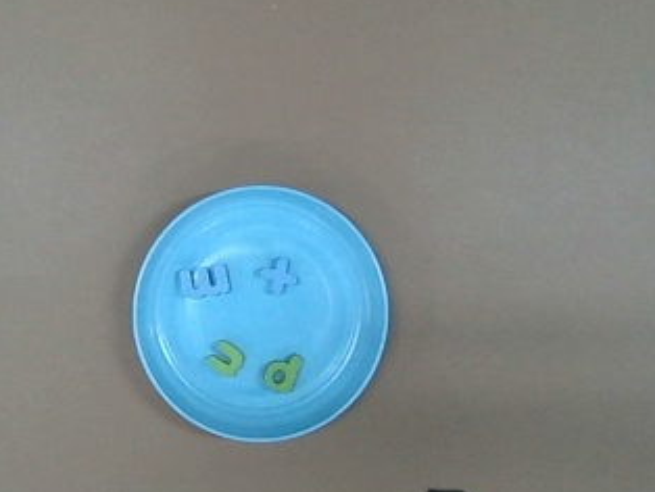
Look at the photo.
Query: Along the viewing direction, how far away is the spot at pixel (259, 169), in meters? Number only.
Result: 0.654
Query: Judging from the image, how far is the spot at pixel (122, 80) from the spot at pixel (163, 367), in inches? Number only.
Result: 9.1
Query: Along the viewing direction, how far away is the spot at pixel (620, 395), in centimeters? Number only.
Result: 71.2
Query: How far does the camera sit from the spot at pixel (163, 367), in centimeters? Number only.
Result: 62.7
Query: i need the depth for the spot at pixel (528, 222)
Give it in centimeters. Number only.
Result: 69.6
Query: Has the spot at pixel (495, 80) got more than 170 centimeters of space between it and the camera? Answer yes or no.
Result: No.
